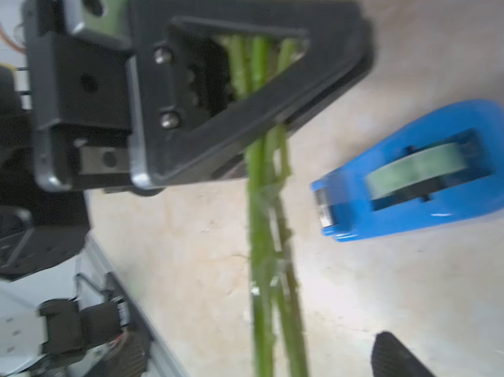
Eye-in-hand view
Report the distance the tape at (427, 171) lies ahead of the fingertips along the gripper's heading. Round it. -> 7 centimetres.
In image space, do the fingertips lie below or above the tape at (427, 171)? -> Below.
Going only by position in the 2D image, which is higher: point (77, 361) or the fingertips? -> The fingertips.
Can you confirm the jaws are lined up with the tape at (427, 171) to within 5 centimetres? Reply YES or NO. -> NO.
